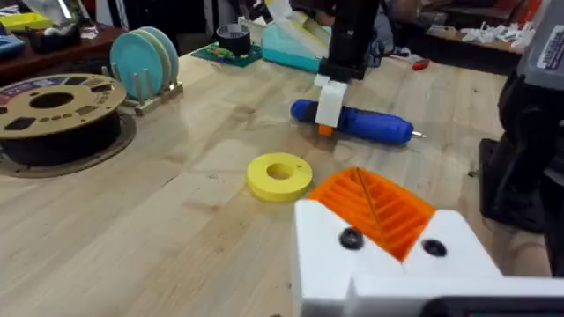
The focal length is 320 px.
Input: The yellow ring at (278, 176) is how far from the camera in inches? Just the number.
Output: 17.6
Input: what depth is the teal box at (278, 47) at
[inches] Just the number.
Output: 31.3
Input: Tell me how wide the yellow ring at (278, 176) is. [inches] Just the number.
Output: 3.4
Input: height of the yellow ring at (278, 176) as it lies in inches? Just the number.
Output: 0.7
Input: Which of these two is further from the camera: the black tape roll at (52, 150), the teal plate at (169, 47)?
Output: teal plate
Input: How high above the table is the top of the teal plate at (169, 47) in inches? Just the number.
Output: 4.7
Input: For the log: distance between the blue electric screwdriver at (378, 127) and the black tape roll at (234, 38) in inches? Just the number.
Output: 18.0
